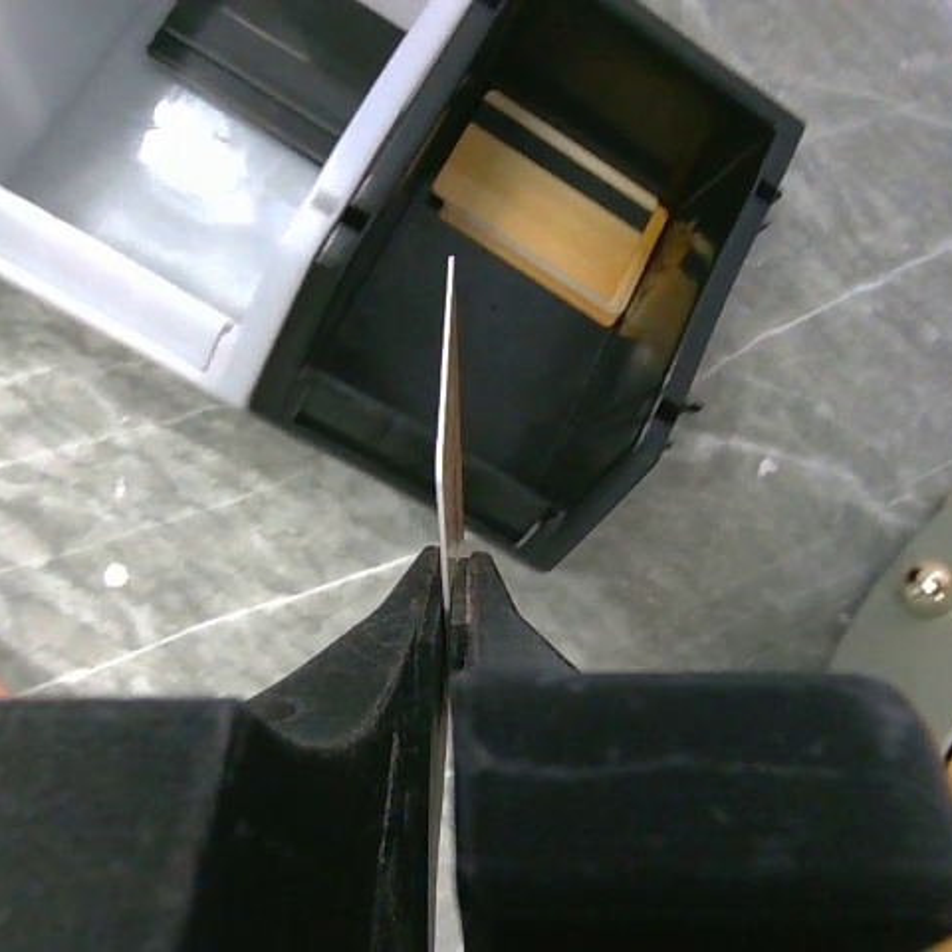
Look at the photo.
For a narrow frame that holds only half the photo, left or right, which half should go in so the part of the tray at (x=732, y=221) is included? -> right
Would tapping the tray at (x=732, y=221) from the left move it closer to the middle of the image? -> no
